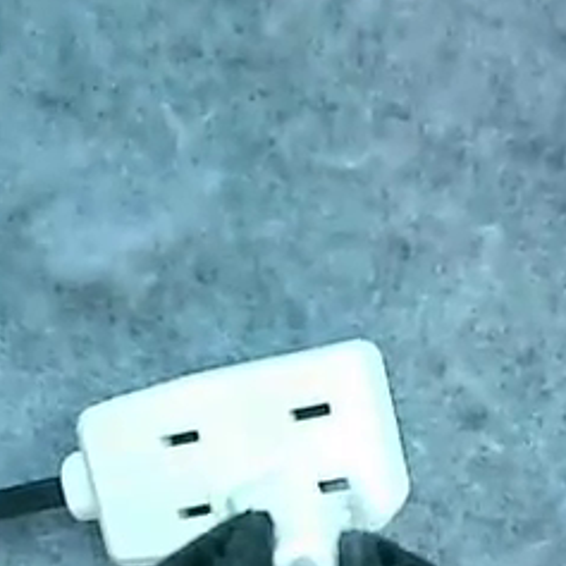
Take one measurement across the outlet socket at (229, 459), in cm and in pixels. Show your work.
Actual size ~ 5.8 cm
Opposite edges: (66, 490), (399, 428)
Size in pixels = sqrt((399 - 66)**2 + (490 - 428)**2) = 339 px
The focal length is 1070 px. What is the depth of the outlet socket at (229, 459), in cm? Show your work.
Depth = focal length * actual size / size in pixels = 1070 * 5.8 / 339 = 18.3 cm
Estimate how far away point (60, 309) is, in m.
0.189
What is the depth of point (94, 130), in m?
0.185
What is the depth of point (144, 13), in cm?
18.2
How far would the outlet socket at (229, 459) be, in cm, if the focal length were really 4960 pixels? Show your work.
Depth = focal length * actual size / size in pixels = 4960 * 5.8 / 339 = 84.9 cm
